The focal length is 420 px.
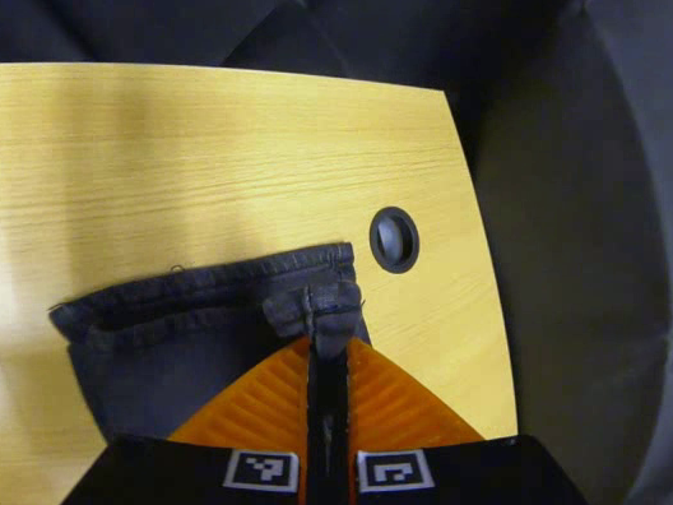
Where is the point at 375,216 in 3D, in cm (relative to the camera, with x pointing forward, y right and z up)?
(30.4, 2.9, 3.1)

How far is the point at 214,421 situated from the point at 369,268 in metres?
0.211

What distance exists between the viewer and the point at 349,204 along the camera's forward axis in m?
0.288

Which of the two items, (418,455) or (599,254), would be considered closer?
(418,455)

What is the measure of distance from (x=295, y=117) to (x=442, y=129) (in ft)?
0.628

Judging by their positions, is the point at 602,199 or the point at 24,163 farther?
the point at 602,199

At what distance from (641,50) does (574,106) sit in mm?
90

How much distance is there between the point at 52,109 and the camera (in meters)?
0.154

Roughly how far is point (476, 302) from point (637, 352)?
7.22 inches

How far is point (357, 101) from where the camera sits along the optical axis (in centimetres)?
30.2

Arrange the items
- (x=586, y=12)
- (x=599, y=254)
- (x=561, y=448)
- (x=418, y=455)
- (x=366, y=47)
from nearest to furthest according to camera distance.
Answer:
1. (x=418, y=455)
2. (x=586, y=12)
3. (x=599, y=254)
4. (x=561, y=448)
5. (x=366, y=47)

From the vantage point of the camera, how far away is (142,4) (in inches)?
17.45

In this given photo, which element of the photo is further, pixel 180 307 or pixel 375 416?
pixel 180 307

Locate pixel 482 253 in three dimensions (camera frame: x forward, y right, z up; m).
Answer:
(0.416, 0.155, -0.005)

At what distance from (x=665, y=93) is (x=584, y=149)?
3.88 inches

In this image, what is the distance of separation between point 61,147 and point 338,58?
0.464m

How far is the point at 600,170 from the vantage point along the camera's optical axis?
299mm

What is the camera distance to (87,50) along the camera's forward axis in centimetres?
52.3

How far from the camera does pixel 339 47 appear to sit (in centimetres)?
50.8

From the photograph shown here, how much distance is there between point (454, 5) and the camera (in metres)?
0.376

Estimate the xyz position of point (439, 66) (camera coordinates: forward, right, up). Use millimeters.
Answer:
(423, 124, 244)

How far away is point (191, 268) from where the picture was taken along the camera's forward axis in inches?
8.06

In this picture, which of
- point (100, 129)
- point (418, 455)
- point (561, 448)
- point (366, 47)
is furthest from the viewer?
point (366, 47)
